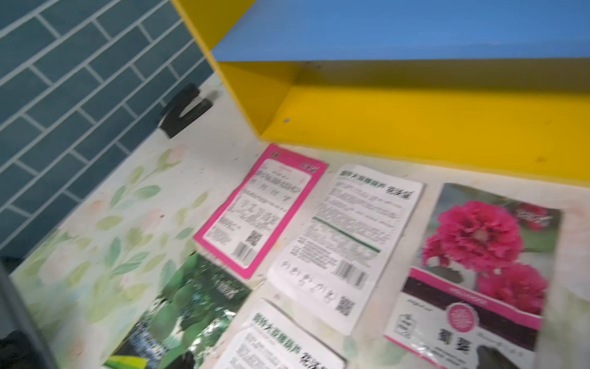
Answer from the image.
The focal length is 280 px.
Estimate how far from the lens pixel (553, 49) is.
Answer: Approximately 18.9 cm
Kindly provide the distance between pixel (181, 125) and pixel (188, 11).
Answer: Approximately 28.0 cm
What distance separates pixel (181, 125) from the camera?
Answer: Approximately 58.7 cm
